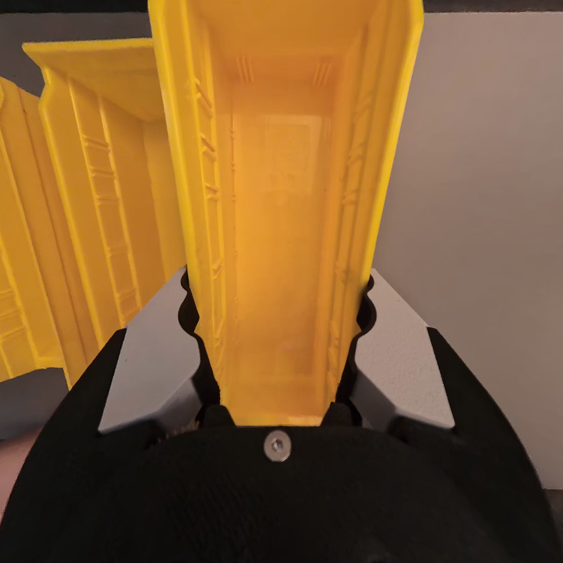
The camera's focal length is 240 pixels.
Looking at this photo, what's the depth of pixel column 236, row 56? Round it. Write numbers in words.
fifteen centimetres
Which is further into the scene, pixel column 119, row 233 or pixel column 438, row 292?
pixel column 438, row 292
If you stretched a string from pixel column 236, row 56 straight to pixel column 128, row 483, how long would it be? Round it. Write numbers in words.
twenty-one centimetres
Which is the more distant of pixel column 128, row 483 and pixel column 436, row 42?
pixel column 436, row 42
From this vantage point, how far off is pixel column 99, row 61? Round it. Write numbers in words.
sixteen centimetres
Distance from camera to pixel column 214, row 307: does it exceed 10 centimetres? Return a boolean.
true
